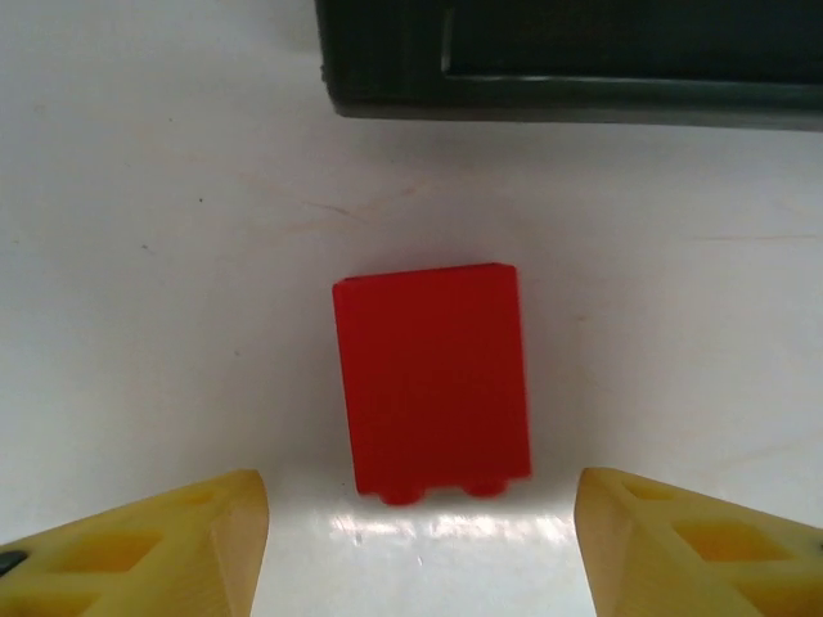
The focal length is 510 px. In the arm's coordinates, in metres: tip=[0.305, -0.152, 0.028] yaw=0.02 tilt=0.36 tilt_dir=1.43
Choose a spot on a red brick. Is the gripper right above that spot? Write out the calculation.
Red brick: pixel (431, 379)
Going straight down, the gripper lands at: (420, 495)
Gap right in the picture ≈ 0.002 m
Gap up in the picture ≈ 0.023 m
Picture right, in the arm's axes = (cos(yaw), sin(yaw)) = (cos(0.02), sin(0.02)) = (1.000, 0.020)
Picture up, in the arm's axes = (-sin(yaw), cos(yaw)) = (-0.020, 1.000)
Move = gap right × picture right + gap up × picture up = 0.002 × (1.000, 0.020) + 0.023 × (-0.020, 1.000) = (0.002, 0.023) m
Target = tip + move = (0.305, -0.152) + (0.002, 0.023) = (0.307, -0.129) m
Distance to move = √(0.002² + 0.023²) = 0.023 m
Lined up (within 0.02 m)? 0.023 ≥ 0.02, so no
